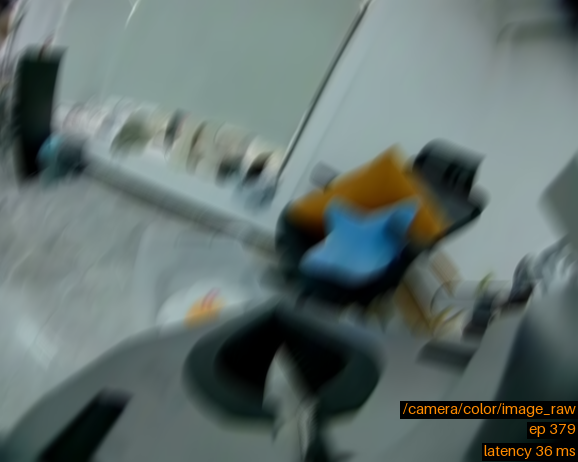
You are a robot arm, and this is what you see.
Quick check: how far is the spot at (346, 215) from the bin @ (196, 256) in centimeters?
My estimate is 65.3 cm.
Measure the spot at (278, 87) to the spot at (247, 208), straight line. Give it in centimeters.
Around 79.4 cm, point to point.
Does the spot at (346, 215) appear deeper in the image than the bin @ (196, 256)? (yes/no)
no
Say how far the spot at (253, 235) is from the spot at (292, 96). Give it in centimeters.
That's roughly 96.2 cm.
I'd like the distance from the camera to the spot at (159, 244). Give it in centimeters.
Maybe 52.8 cm.
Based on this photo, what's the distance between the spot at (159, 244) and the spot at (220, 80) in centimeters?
About 103.2 cm, straight-line.
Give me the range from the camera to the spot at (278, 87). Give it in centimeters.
It's about 79.1 cm away.
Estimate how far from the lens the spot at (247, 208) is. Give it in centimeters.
I'd estimate 99.8 cm.
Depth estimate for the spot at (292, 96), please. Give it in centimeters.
82.6 cm, roughly.
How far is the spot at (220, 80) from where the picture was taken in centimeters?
About 72.6 cm.
